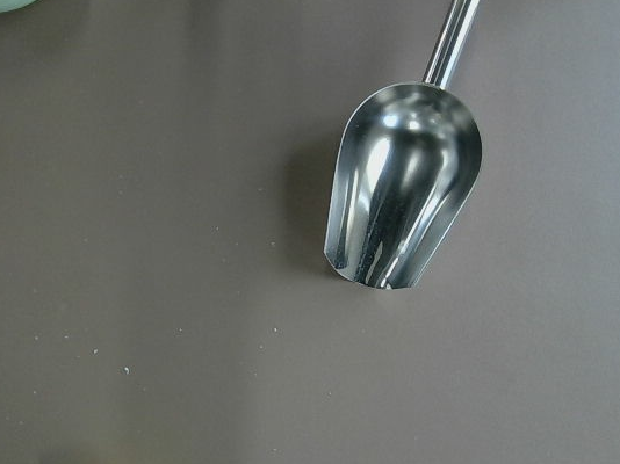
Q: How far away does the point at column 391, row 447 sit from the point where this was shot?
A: 38.9 cm
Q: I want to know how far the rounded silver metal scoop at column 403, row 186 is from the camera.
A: 37.6 cm
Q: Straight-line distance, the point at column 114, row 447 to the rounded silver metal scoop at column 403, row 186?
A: 28.2 cm
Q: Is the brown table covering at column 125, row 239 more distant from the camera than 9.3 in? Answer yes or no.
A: Yes
